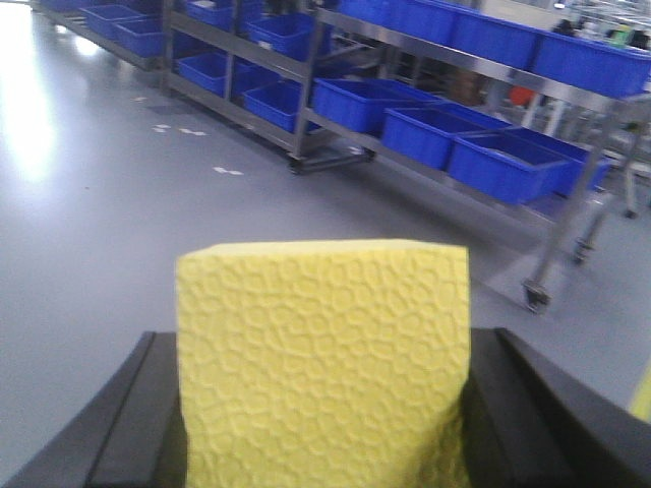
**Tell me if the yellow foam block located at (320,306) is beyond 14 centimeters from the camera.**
No.

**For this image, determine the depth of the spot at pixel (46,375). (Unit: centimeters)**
132.7 centimeters.

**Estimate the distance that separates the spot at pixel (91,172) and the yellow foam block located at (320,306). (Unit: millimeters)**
2572 millimeters.

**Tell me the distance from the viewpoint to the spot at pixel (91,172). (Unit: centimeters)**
239.2 centimeters.

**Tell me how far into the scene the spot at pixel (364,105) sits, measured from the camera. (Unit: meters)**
2.384 meters.

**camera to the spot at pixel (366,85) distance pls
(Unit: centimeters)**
274.4 centimeters.

